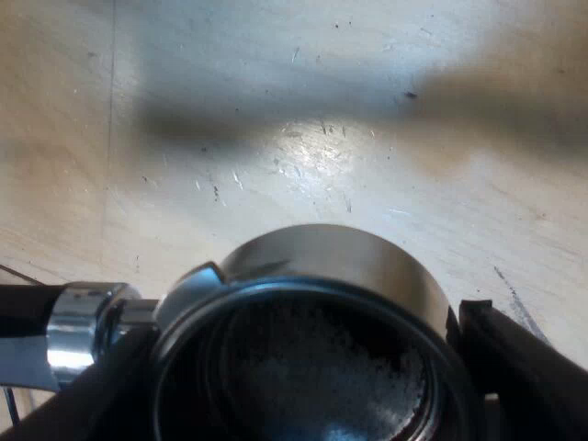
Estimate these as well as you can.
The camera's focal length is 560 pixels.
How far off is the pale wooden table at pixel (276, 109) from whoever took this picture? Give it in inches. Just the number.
10.3
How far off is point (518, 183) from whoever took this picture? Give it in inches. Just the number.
9.3
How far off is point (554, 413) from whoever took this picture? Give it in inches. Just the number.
3.0
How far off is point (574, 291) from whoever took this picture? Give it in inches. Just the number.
9.6
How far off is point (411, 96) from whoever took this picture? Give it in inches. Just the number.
9.4
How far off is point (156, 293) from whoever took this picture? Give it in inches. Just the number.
12.6
